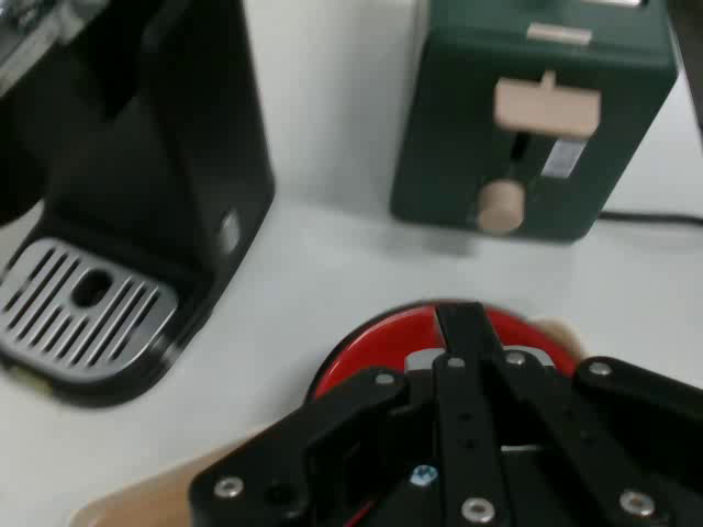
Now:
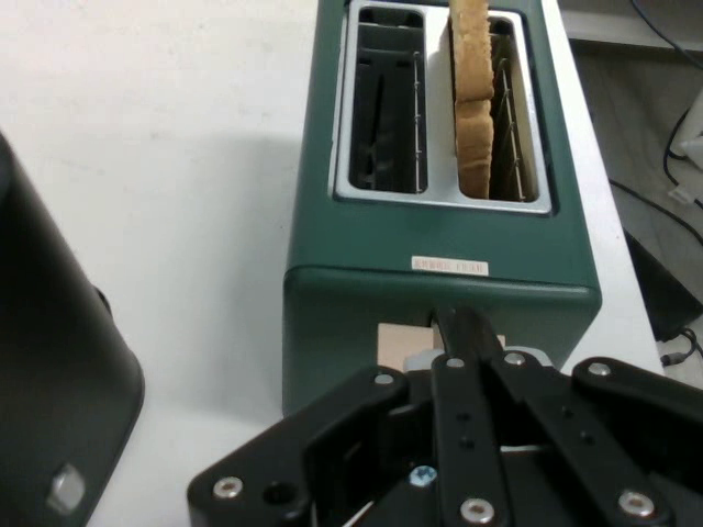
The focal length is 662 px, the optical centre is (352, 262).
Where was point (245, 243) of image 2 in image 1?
[354, 85]
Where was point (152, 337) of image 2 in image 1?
[279, 151]
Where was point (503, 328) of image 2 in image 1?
[595, 99]
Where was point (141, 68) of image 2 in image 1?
out of view
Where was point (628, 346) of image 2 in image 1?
[686, 184]
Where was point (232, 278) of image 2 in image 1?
[343, 112]
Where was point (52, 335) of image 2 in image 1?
[237, 94]
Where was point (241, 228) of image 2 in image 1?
[350, 74]
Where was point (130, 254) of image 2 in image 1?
hidden
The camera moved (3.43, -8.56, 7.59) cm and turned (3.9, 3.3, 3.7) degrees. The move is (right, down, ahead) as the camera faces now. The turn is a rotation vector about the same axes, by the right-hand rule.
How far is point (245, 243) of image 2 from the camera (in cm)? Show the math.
In image 1: (354, 85)
Lens distortion: small
Without the rotation = (354, 85) rotated by (-3.9, -3.3, -3.7) degrees = (306, 134)
Disparity in y = 134 - 243 = -109 px
Pixels from centre = 134 - 262 = -128 px
Depth = (focal length * move down - pixels from centre * move ahead) / disparity = (662 * (-8.56) - (-128) * 7.59) / (-109) = (-5666.72 - (-971.52)) / (-109) = -4695.2 / (-109) = 43.1 cm
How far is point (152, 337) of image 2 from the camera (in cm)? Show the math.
In image 1: (279, 151)
Lens distortion: small
Without the rotation = (279, 151) rotated by (-3.9, -3.3, -3.7) degrees = (235, 202)
Disparity in y = 202 - 337 = -135 px
Pixels from centre = 202 - 262 = -60 px
Depth = (focal length * move down - pixels from centre * move ahead) / disparity = (662 * (-8.56) - (-60) * 7.59) / (-135) = (-5666.72 - (-455.4)) / (-135) = -5211.32 / (-135) = 38.6 cm
